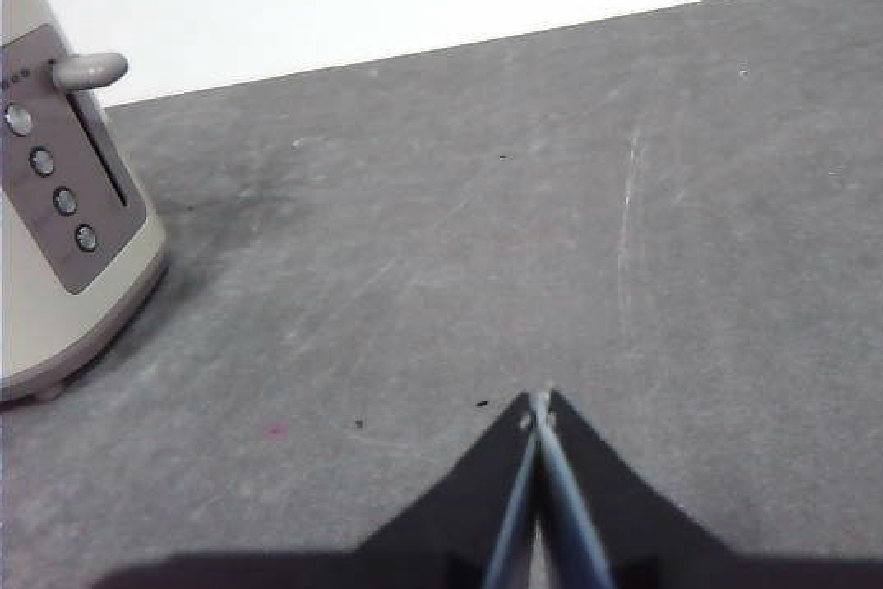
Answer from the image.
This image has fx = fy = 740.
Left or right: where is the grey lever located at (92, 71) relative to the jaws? Left.
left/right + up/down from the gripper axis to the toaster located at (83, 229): Shift 0.220 m to the left and 0.041 m down.
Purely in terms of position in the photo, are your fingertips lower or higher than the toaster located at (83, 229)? In the photo, the fingertips appear lower than the toaster located at (83, 229).
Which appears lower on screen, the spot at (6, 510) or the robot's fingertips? The spot at (6, 510) is lower in the camera image.
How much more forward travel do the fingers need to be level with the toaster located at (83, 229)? Approximately 0.237 m.
